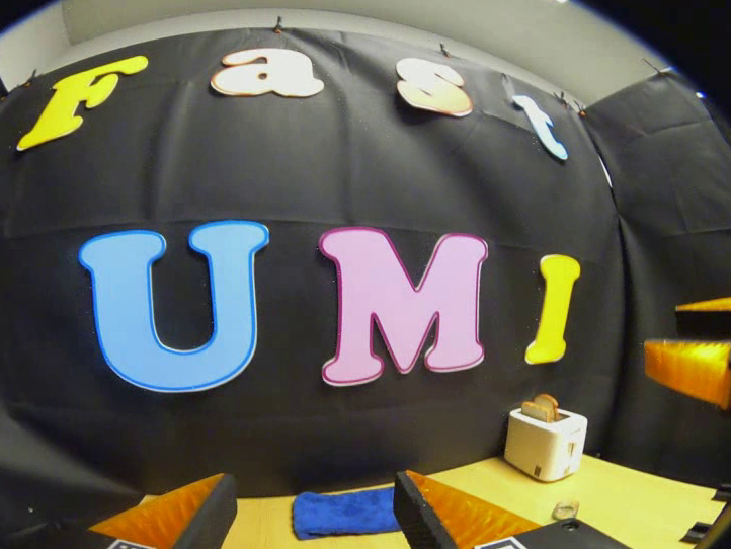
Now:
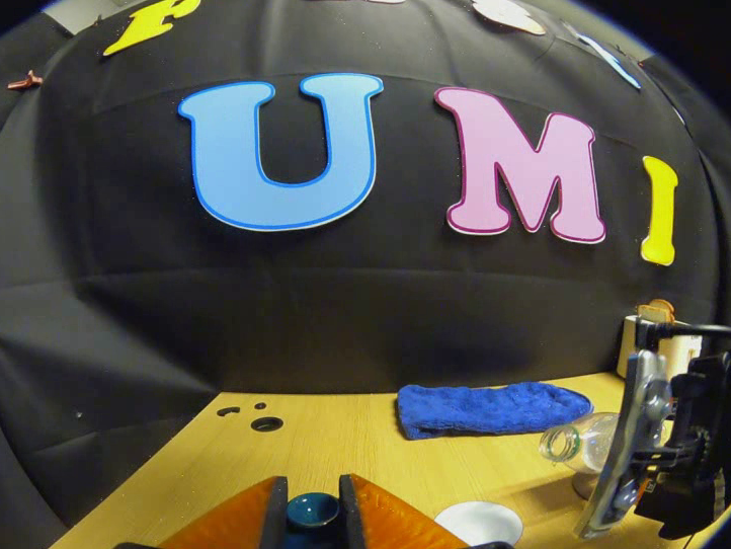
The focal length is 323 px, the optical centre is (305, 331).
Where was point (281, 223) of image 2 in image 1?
[176, 385]
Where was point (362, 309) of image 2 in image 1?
[252, 443]
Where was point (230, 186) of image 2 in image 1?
[130, 350]
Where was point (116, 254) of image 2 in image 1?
[42, 390]
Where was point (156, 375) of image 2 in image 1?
[89, 487]
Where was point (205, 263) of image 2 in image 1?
[117, 407]
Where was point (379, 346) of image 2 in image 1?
[270, 469]
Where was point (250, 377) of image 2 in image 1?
[168, 484]
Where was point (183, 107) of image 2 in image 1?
[83, 255]
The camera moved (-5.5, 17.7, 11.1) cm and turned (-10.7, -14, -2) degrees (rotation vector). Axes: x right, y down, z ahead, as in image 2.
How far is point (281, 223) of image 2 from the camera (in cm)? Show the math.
In image 1: (176, 385)
Lens distortion: too large to triangulate
Estimated depth ≈ 47.7 cm
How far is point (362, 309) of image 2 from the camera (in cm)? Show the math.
In image 1: (252, 443)
Lens distortion: too large to triangulate
Estimated depth ≈ 53.6 cm
